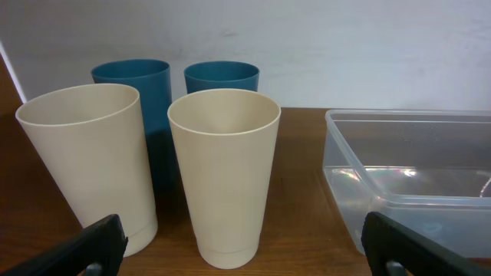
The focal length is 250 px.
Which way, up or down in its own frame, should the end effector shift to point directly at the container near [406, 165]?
Down.
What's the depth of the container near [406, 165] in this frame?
41.5 cm.
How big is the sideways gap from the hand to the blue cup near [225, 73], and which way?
Left 2.7 cm.
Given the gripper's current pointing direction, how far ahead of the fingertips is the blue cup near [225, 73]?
26.7 cm.
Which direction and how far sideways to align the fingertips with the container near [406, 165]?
Right 27.0 cm.
